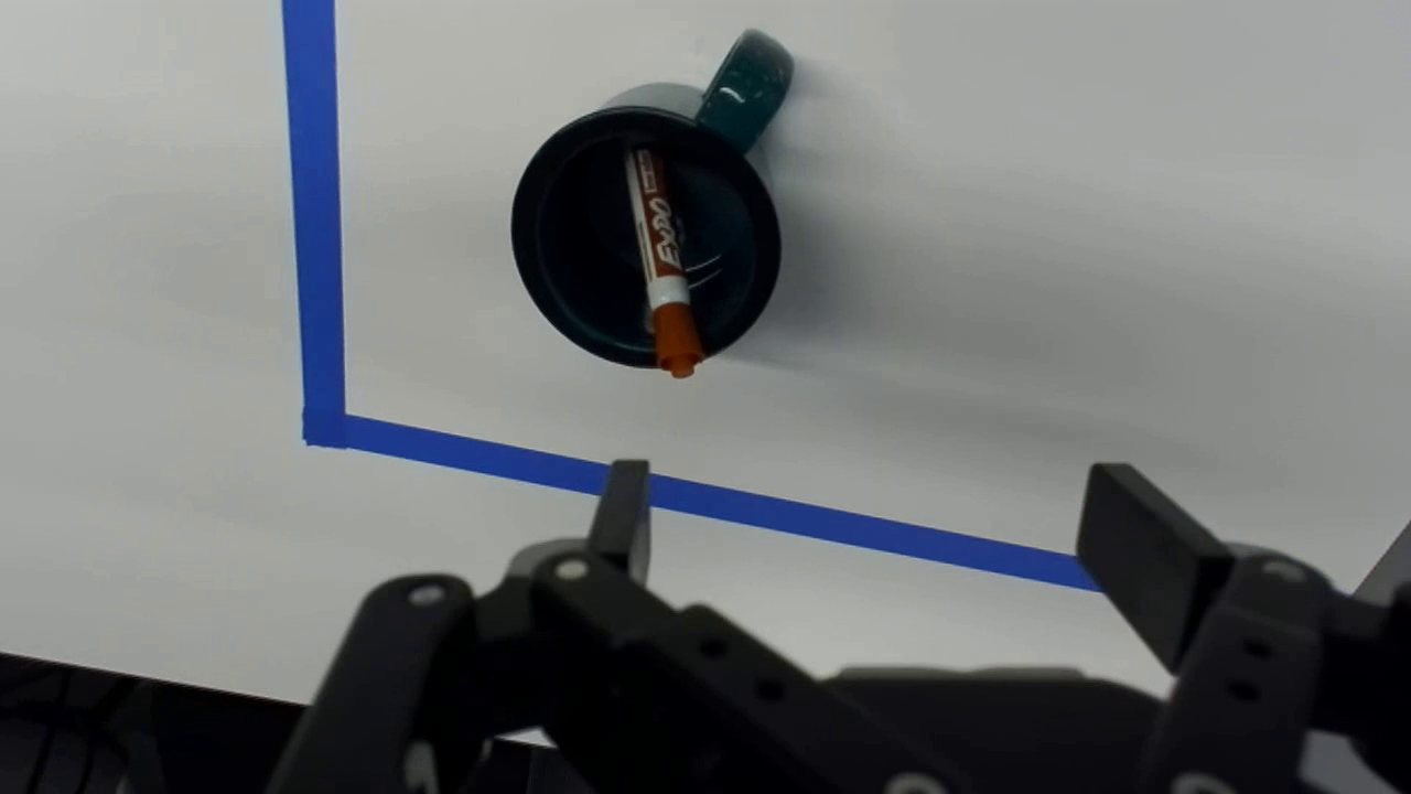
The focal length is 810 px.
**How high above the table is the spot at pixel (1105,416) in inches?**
0.0

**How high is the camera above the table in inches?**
15.2

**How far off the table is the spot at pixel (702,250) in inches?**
1.2

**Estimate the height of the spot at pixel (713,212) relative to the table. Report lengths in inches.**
1.1

